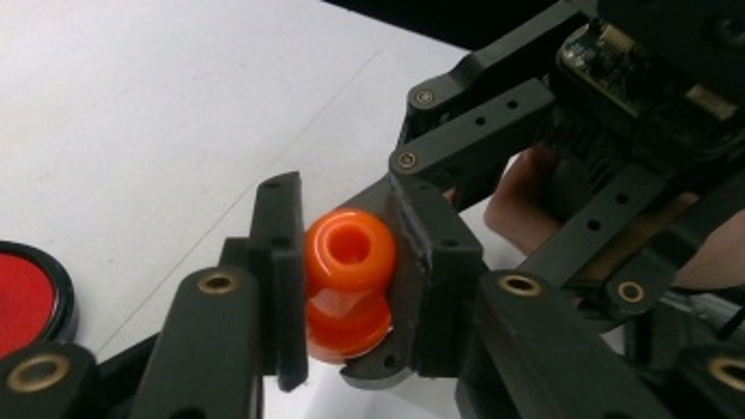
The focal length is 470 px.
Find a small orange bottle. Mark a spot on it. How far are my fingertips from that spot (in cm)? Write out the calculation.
Where the fingertips would meet: at (331, 240), depth: about 10.8 cm
Small orange bottle: at (350, 250), depth: about 10.2 cm
Ahead = object depth - fingertip depth = 10.2 - 10.8 = -0.6 cm
Right of the fingertips: about 0.4 cm
Down from the fingertips: about 0.2 cm
Total distance = sqrt(ahead^2 + right^2 + down^2) = sqrt((-0.6)^2 + 0.4^2 + 0.2^2) = 0.7 cm
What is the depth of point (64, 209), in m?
0.220
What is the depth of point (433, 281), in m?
0.081
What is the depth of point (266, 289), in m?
0.080
